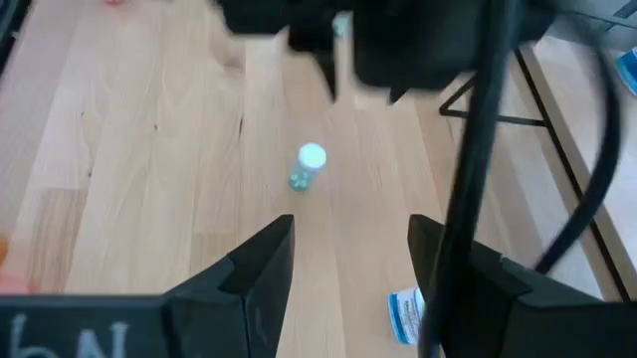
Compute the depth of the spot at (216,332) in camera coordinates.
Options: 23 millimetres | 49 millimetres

49 millimetres

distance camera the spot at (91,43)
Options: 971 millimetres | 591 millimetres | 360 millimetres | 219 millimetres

360 millimetres

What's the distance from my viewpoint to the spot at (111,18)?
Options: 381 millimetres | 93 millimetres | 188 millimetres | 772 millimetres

381 millimetres

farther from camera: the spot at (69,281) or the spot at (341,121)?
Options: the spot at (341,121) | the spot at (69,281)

the spot at (341,121)

